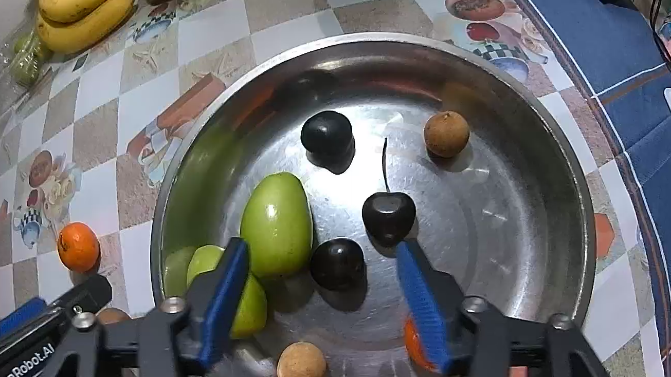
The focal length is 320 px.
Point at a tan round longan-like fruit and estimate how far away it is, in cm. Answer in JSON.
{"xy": [446, 133], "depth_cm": 15.7}
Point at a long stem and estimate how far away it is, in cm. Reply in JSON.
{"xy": [384, 166], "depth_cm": 17.9}
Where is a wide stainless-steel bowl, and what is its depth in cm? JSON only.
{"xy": [543, 139], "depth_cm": 13.9}
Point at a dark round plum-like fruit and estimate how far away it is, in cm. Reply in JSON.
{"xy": [337, 264], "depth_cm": 14.3}
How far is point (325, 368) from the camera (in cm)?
13.2
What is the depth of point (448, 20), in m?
0.207
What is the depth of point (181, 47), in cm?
24.3
